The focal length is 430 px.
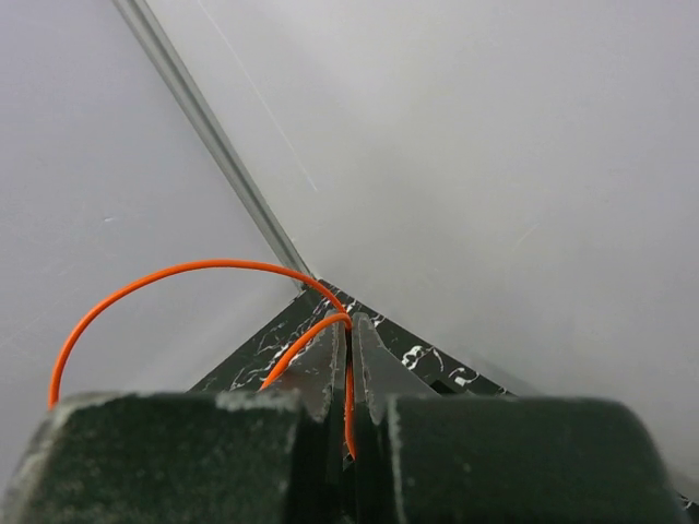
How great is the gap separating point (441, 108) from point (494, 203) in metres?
0.07

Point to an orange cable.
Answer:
(162,273)

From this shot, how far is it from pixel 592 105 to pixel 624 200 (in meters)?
0.05

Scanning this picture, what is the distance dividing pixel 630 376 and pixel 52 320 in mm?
698

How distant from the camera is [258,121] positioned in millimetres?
504

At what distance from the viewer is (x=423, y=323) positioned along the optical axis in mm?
539

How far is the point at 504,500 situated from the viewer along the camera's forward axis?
3.0cm

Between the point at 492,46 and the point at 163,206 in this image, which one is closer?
the point at 492,46

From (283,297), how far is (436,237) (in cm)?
48.4

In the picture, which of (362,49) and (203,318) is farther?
(203,318)

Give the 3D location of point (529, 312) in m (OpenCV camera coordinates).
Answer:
(0.142, 0.037, 0.345)

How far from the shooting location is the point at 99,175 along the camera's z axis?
1.915 ft

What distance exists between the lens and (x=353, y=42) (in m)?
0.29

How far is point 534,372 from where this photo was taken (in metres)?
0.40

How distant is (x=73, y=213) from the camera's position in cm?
58.0

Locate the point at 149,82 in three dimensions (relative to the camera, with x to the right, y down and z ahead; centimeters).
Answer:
(-28.1, -25.3, 58.2)

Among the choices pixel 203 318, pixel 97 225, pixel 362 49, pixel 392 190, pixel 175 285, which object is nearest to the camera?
pixel 362 49

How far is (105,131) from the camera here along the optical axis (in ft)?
1.88
